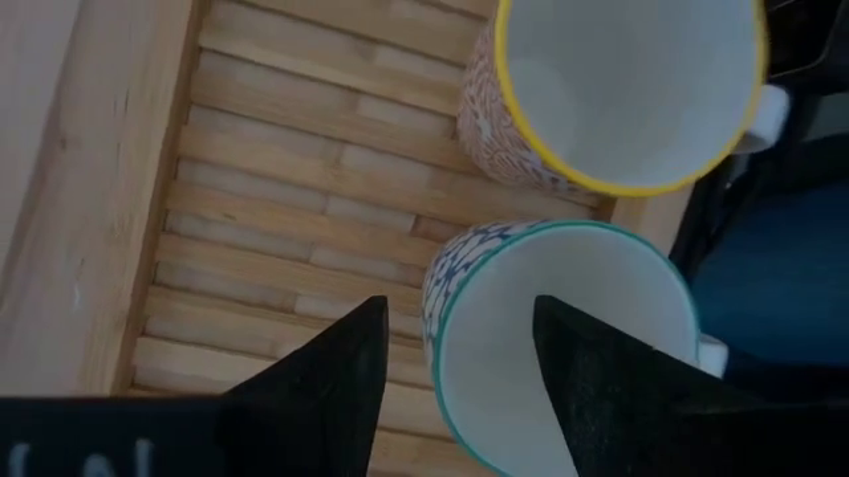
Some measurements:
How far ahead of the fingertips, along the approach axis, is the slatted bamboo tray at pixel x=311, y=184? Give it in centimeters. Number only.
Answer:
12.3
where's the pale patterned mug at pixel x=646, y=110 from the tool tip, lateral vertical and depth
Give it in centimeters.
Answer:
6.6 right; 4.8 up; 5.8 forward
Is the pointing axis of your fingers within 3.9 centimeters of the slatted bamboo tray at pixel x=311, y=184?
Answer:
no
